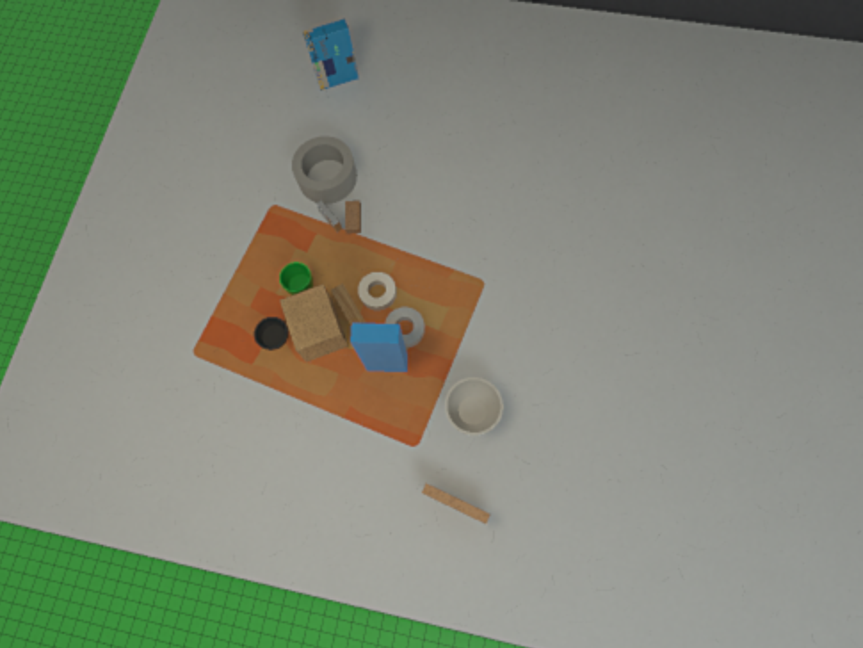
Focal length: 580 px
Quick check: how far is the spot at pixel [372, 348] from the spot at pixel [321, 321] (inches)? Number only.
5.3
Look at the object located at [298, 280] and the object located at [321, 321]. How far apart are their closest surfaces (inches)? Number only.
0.7
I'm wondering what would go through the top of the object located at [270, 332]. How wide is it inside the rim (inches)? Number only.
2.1
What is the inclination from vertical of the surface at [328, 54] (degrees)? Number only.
0
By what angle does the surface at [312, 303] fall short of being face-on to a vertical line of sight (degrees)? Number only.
0
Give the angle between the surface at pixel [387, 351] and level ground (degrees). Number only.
89
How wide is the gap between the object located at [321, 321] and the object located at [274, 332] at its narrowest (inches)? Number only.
0.4
